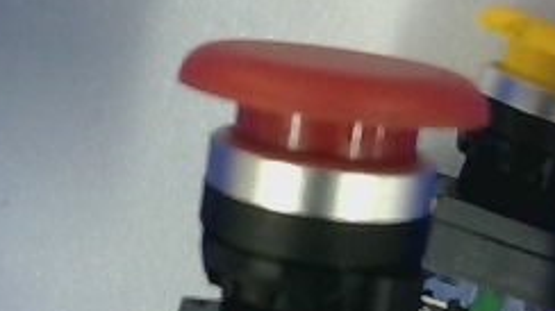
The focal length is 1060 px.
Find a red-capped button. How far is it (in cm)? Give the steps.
Location: (315, 103)
Opposite edges: (205, 91), (483, 124)
Apparent size = sqrt((483 - 205)^2 + (124 - 91)^2) = 280 px
Actual size: about 3.6 cm
Distance from the camera = focal length * actual size / apparent size = 1060 * 3.6 / 280 = 13.6 cm
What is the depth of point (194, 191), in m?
0.239
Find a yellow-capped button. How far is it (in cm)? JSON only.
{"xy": [553, 57], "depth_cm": 20.5}
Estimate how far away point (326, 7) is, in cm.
23.1
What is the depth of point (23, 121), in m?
0.239
